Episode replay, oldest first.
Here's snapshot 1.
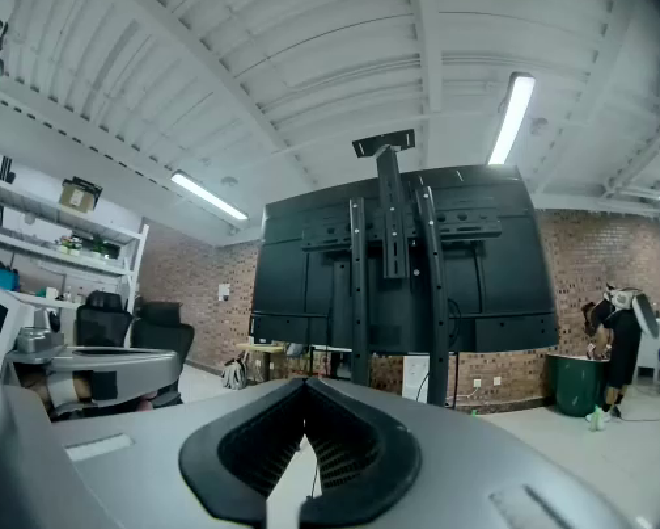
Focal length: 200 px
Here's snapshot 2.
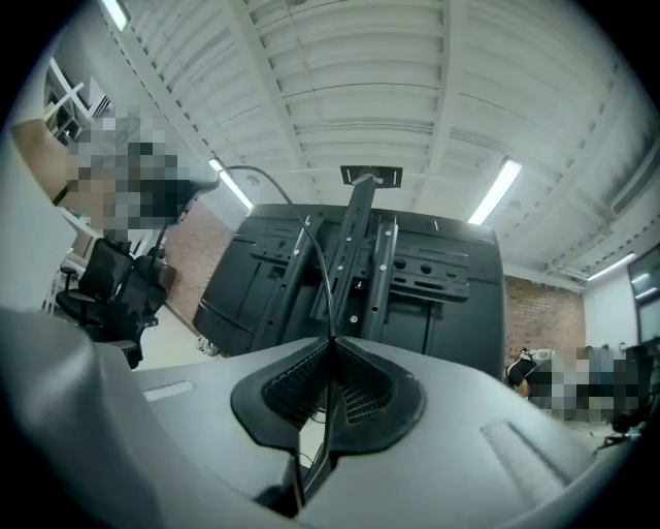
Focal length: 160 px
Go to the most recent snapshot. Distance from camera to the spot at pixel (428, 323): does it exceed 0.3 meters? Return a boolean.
true
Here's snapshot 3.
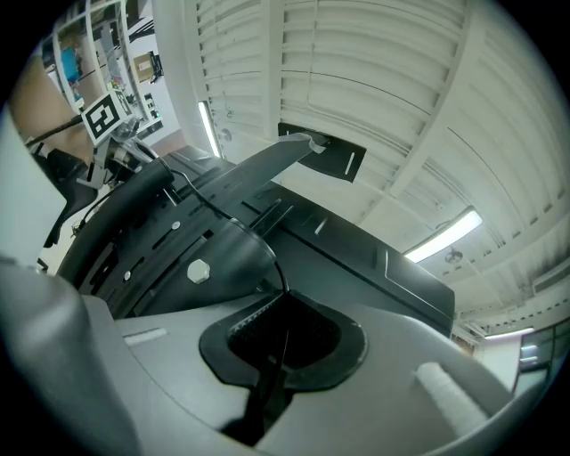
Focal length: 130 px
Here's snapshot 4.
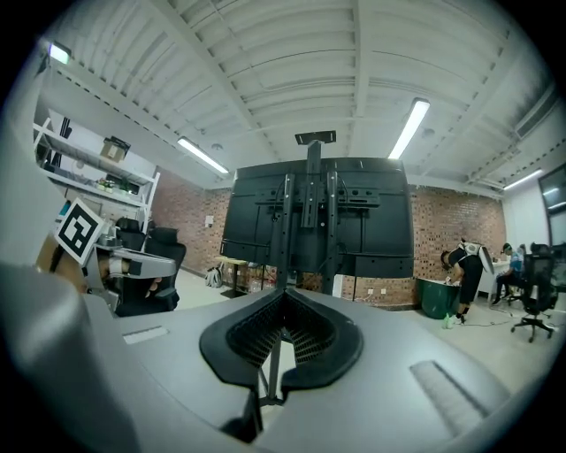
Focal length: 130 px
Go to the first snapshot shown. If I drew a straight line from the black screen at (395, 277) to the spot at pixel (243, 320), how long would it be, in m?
2.98 meters
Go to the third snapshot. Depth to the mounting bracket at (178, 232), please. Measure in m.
0.13 meters
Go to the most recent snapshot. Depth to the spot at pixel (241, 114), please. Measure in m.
1.41 meters
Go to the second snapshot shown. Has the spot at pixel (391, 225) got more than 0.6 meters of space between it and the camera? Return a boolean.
false
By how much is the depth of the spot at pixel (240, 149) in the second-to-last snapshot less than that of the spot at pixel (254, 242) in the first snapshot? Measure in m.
1.46 meters
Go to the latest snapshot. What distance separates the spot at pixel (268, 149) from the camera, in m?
2.23 meters
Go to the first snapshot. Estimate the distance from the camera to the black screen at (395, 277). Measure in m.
0.56 meters
